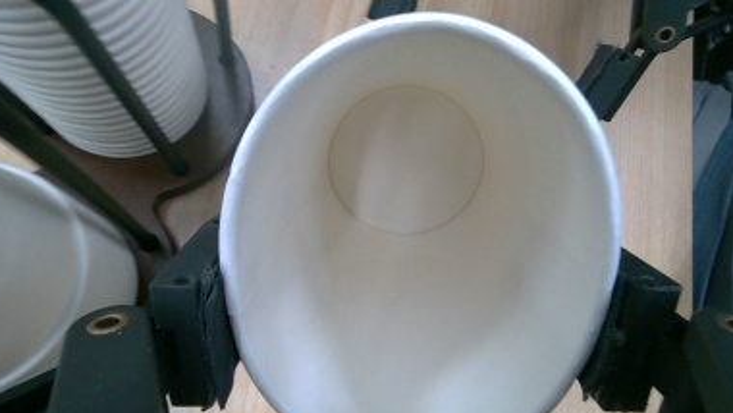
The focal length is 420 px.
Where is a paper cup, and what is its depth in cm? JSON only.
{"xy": [421, 240], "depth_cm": 13.1}
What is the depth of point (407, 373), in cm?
9.1
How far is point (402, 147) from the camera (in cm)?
12.1
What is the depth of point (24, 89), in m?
0.149
